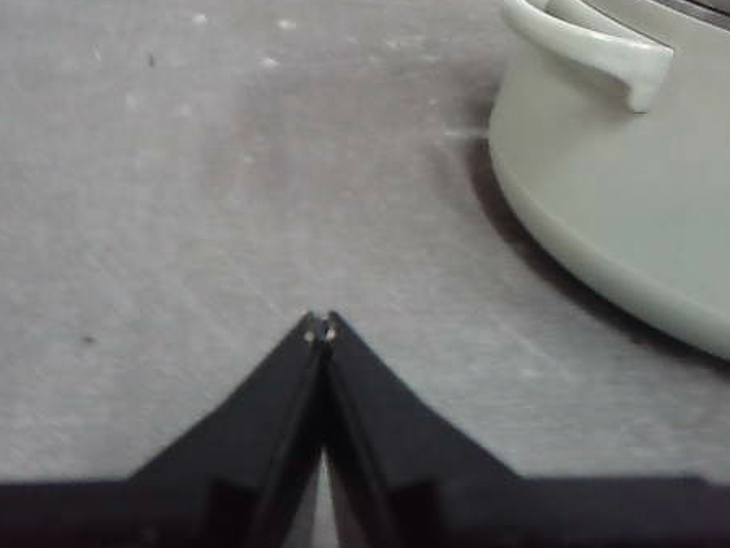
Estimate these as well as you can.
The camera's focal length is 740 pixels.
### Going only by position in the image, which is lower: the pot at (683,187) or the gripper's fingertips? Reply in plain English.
The gripper's fingertips are lower in the image.

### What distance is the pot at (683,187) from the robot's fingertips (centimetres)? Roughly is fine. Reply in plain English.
The pot at (683,187) is 18 centimeters away.

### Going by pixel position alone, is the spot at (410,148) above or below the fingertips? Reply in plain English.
In the picture, the spot at (410,148) is above the fingertips.

